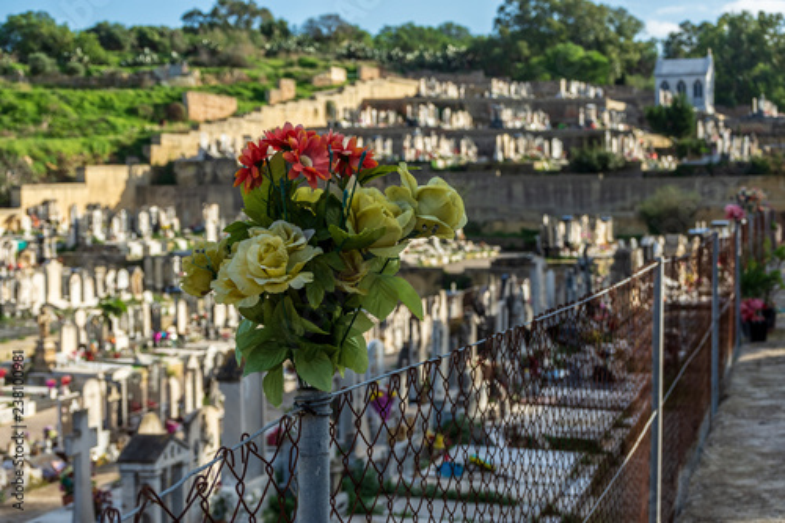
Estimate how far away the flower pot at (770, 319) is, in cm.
1135.9
